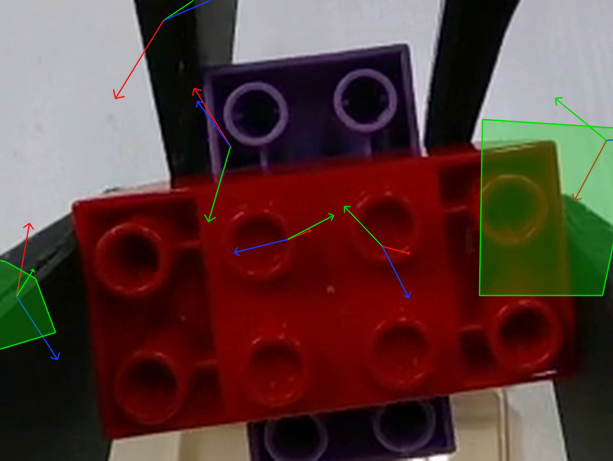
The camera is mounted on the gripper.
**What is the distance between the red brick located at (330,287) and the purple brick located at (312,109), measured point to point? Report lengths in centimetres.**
3.2

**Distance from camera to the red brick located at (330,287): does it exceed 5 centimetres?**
yes

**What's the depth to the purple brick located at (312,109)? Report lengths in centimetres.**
13.7

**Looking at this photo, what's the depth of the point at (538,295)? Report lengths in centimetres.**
11.9

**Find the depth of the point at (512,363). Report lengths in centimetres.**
11.8

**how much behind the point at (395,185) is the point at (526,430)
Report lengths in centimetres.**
25.4

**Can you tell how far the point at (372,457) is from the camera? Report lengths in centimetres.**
13.4

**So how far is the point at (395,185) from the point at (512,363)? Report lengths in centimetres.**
2.7

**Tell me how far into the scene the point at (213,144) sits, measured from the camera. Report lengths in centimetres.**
13.5

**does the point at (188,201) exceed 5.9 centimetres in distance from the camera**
yes

